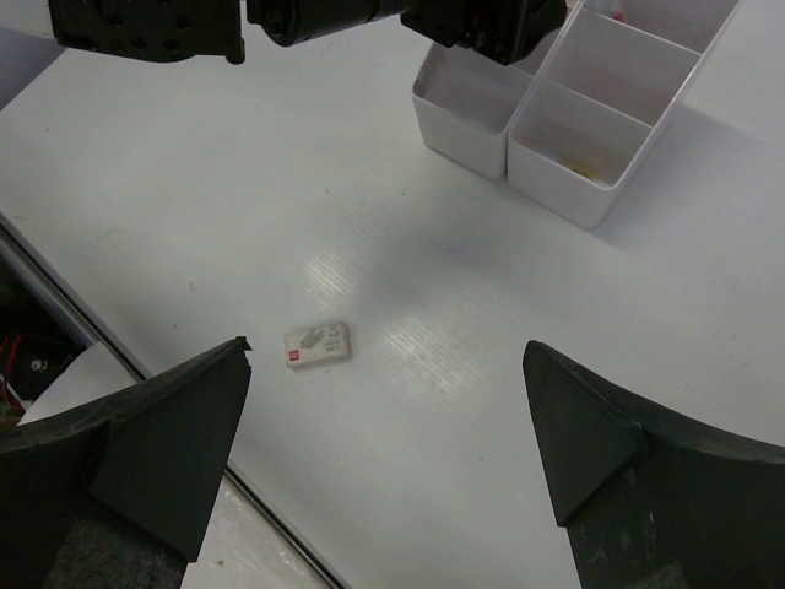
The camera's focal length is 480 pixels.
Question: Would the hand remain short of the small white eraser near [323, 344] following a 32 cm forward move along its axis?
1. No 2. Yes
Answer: 1

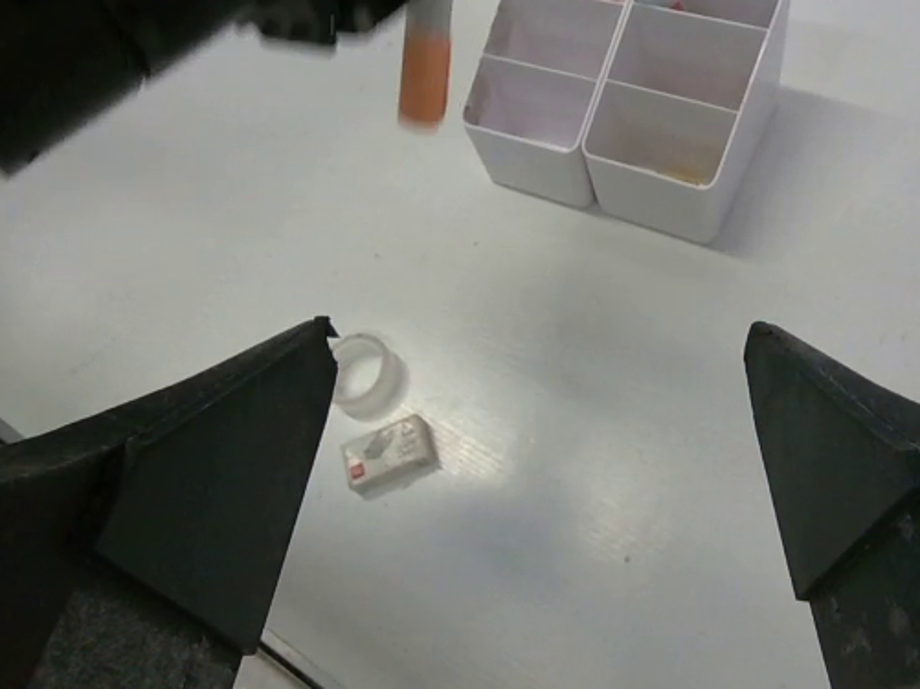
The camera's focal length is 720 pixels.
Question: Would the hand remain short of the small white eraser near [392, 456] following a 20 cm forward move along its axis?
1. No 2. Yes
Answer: 1

